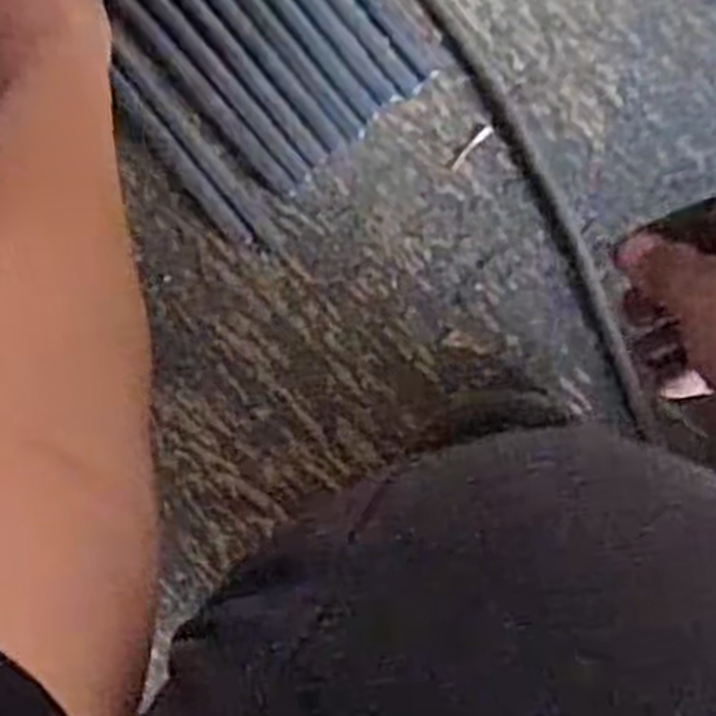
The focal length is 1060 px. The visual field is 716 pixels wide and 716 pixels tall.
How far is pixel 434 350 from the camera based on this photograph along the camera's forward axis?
0.59 meters

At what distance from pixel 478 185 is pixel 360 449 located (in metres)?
0.16

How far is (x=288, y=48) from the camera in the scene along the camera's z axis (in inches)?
22.44

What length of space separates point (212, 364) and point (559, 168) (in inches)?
8.41

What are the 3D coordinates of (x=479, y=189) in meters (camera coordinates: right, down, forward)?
(0.064, -0.090, 0.586)

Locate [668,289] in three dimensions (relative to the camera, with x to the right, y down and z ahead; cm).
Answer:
(11.7, -2.5, 41.7)

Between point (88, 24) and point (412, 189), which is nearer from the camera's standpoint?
point (88, 24)

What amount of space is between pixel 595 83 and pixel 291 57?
16.4 cm

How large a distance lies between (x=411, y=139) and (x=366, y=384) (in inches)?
5.24

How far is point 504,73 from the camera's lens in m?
0.58

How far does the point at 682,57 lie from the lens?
596 mm

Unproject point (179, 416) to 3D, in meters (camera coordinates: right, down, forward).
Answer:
(-0.098, 0.032, 0.574)

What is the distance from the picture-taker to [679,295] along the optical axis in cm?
41.4

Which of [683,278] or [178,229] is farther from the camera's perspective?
[178,229]

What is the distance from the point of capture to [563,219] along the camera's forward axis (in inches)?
23.03

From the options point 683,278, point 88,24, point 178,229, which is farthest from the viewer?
point 178,229

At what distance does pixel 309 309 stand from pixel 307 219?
0.05 metres

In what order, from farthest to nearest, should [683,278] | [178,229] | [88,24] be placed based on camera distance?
[178,229], [88,24], [683,278]

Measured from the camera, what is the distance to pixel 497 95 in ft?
1.92

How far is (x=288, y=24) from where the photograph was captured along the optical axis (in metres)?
0.57

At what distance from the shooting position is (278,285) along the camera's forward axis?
1.895 ft

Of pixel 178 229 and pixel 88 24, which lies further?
pixel 178 229

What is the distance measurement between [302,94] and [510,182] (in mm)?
121
